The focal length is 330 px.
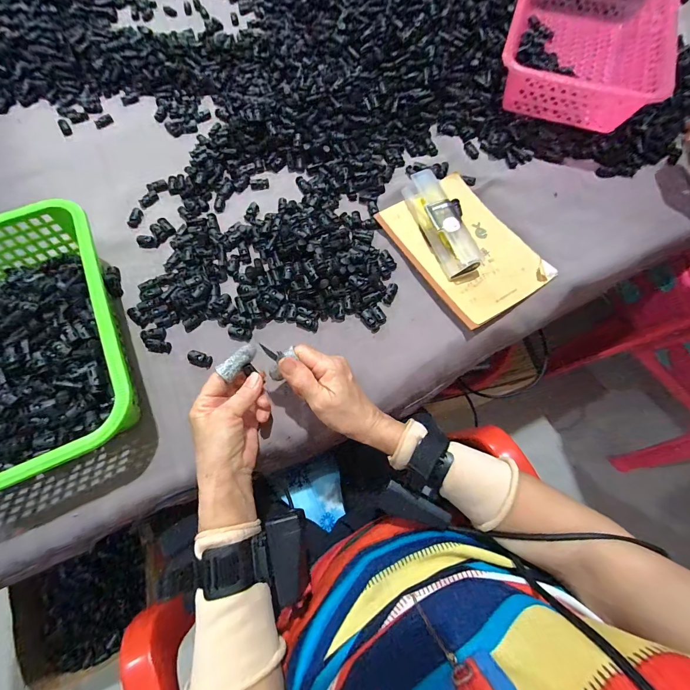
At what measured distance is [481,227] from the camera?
1.515 feet

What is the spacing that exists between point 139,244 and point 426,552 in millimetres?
507

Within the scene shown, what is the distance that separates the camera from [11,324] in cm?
36.7

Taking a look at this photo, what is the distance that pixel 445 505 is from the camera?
33.8 centimetres

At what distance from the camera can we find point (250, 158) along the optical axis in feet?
1.659

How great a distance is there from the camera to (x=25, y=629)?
58.0 cm

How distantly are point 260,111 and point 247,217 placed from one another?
0.570ft

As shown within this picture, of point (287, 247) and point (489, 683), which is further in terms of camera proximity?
point (287, 247)

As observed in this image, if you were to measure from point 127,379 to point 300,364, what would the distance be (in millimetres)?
161

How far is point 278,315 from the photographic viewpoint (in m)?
0.417

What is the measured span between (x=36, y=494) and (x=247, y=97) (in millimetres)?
611

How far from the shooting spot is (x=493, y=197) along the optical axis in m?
0.464

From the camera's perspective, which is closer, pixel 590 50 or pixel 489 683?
pixel 489 683

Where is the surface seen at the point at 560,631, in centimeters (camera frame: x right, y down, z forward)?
(13.4, 17.8, 20.7)

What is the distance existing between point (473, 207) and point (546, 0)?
0.421 metres

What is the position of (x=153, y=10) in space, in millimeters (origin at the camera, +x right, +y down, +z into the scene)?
(-372, -651, 647)

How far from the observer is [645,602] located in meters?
0.227

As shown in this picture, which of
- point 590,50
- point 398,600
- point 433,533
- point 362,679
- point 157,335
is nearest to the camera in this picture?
point 362,679

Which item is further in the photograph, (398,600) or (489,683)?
(398,600)

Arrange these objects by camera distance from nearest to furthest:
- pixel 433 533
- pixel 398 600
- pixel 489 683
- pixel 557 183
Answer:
pixel 489 683
pixel 398 600
pixel 433 533
pixel 557 183

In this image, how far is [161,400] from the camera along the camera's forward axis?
0.382 meters

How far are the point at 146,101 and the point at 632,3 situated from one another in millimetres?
791

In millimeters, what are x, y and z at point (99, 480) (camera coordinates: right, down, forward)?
(-259, 143, 351)
